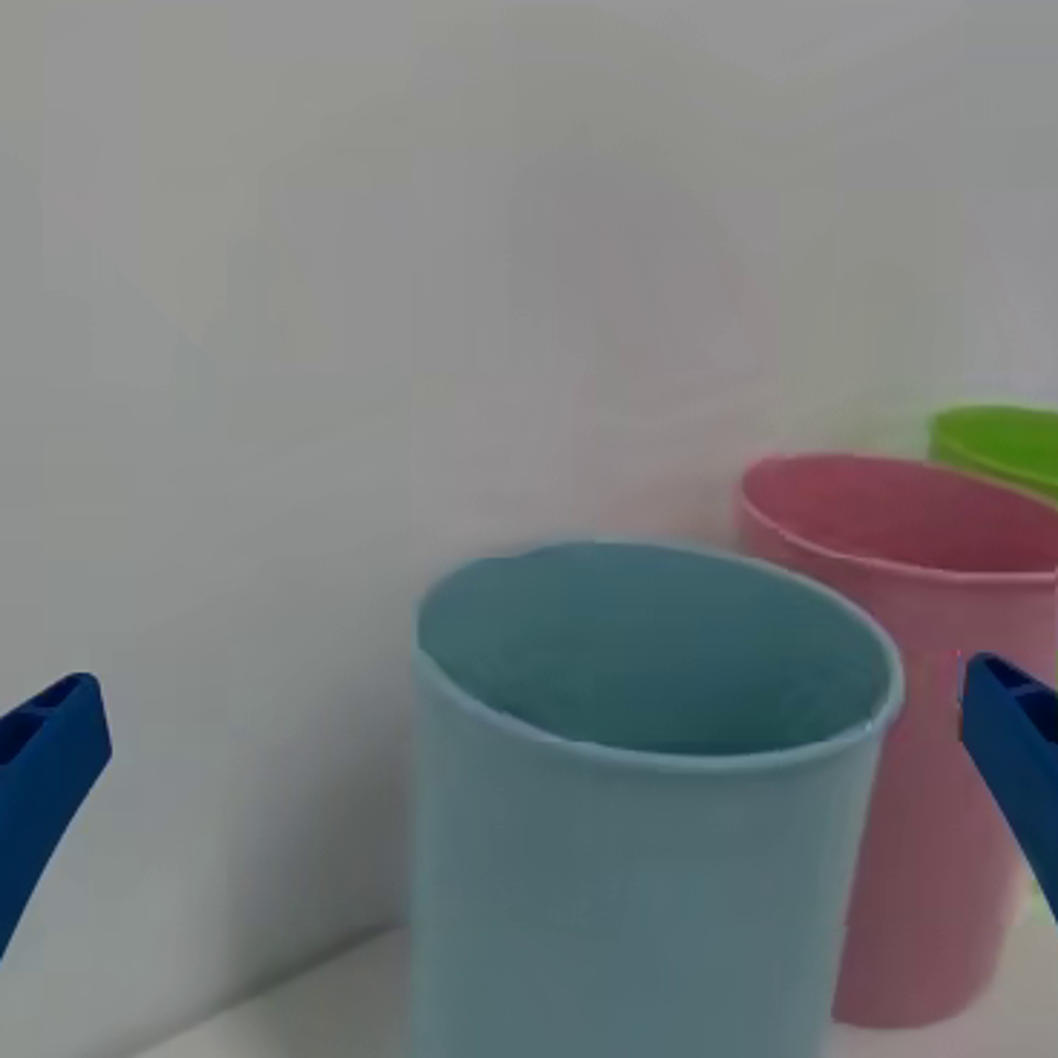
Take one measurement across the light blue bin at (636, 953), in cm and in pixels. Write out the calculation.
Actual size ≈ 13.7 cm
Edges: (411, 916), (840, 922)
Apparent size = sqrt((840 - 411)^2 + (922 - 916)^2) = 429 px
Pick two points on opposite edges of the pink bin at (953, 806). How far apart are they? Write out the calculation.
Actual size ≈ 24.1 cm
Edges: (902, 457), (1000, 950)
Apparent size = sqrt((1000 - 902)^2 + (950 - 457)^2) = 503 px
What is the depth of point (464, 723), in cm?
33.0
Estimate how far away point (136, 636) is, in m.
0.427
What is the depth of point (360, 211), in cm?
44.5
